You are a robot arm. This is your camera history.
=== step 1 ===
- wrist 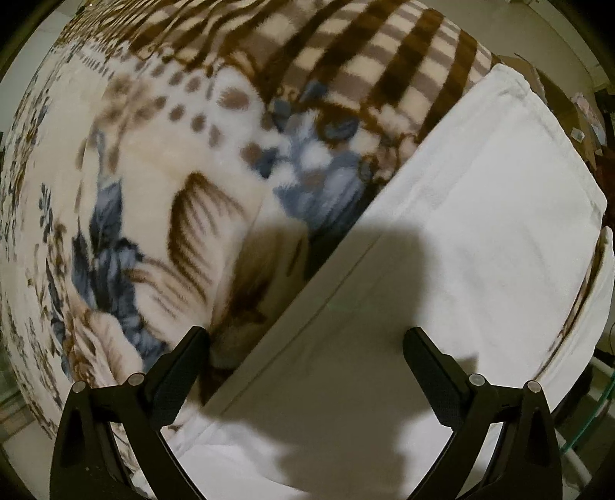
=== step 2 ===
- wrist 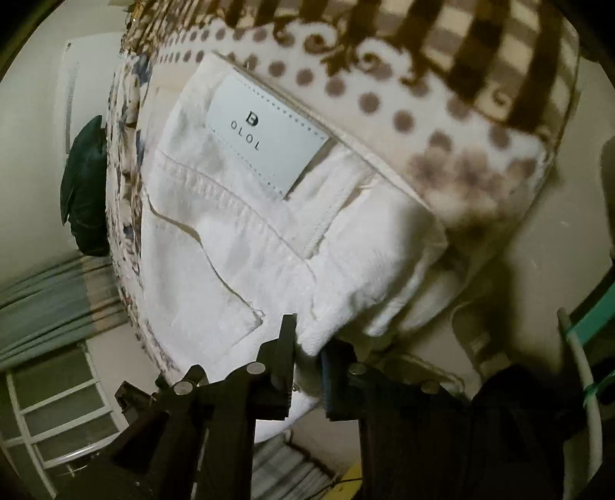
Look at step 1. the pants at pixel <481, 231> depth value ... 10.8cm
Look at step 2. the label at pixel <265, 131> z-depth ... 9.7cm
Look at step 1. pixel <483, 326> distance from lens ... 10.8cm
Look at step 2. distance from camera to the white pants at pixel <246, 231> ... 12.1cm
